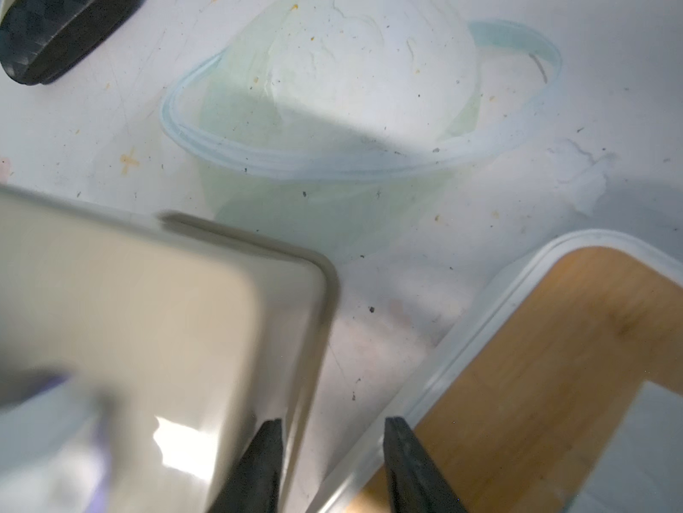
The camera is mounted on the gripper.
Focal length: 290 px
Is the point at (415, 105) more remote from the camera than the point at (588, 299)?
Yep.

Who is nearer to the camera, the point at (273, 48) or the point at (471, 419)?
The point at (471, 419).

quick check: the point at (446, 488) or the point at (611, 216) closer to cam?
The point at (446, 488).

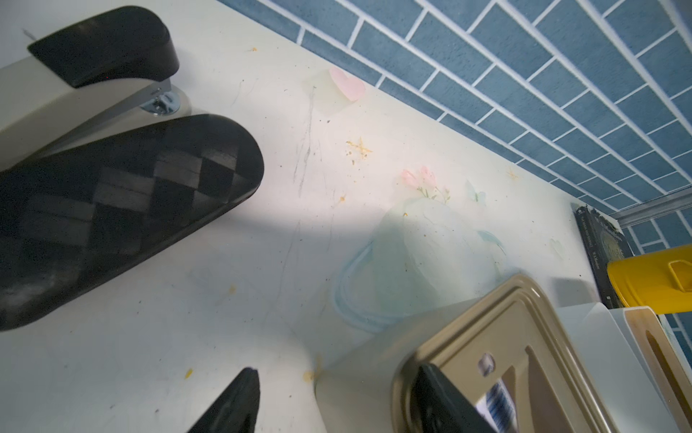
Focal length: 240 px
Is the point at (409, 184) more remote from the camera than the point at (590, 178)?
Nope.

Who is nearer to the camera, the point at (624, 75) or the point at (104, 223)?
The point at (104, 223).

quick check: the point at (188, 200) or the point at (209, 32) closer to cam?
The point at (188, 200).

